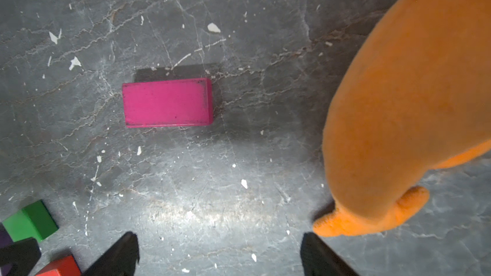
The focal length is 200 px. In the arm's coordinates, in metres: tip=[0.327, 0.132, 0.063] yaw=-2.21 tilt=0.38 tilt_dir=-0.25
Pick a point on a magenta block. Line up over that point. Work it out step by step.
Magenta block: pixel (175, 102)
Where the gripper would land: (236, 191)
Error right in the picture ≈ -0.040 m
Error up in the picture ≈ 0.062 m
Picture right, in the arm's axes = (cos(yaw), sin(yaw)) = (cos(-2.21), sin(-2.21)) = (-0.597, -0.803)
Picture up, in the arm's axes = (-sin(yaw), cos(yaw)) = (0.803, -0.597)
Move = error right × picture right + error up × picture up = -0.040 × (-0.597, -0.803) + 0.062 × (0.803, -0.597) = (0.074, -0.005) m
Target = tip + move = (0.327, 0.132) + (0.074, -0.005) = (0.401, 0.127) m
Length of the move = √(0.074² + (-0.005)²) = 0.074 m
Lined up before the move (within 0.02 m)? 0.074 ≥ 0.02, so no
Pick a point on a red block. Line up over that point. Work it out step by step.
Red block: pixel (60, 272)
Where the gripper would land: (236, 191)
Error right in the picture ≈ -0.149 m
Error up in the picture ≈ -0.072 m
Picture right, in the arm's axes = (cos(yaw), sin(yaw)) = (cos(-2.21), sin(-2.21)) = (-0.597, -0.803)
Picture up, in the arm's axes = (-sin(yaw), cos(yaw)) = (0.803, -0.597)
Move = error right × picture right + error up × picture up = -0.149 × (-0.597, -0.803) + (-0.072) × (0.803, -0.597) = (0.031, 0.163) m
Target = tip + move = (0.327, 0.132) + (0.031, 0.163) = (0.358, 0.295) m
Length of the move = √(0.031² + 0.163²) = 0.166 m
Lined up before the move (within 0.02 m)? 0.166 ≥ 0.02, so no
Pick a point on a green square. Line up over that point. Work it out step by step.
Green square: pixel (31, 222)
Where the gripper would land: (236, 191)
Error right in the picture ≈ -0.170 m
Error up in the picture ≈ -0.030 m
Picture right, in the arm's axes = (cos(yaw), sin(yaw)) = (cos(-2.21), sin(-2.21)) = (-0.597, -0.803)
Picture up, in the arm's axes = (-sin(yaw), cos(yaw)) = (0.803, -0.597)
Move = error right × picture right + error up × picture up = -0.170 × (-0.597, -0.803) + (-0.030) × (0.803, -0.597) = (0.077, 0.154) m
Target = tip + move = (0.327, 0.132) + (0.077, 0.154) = (0.404, 0.286) m
Length of the move = √(0.077² + 0.154²) = 0.172 m
Lined up before the move (within 0.02 m)? 0.172 ≥ 0.02, so no
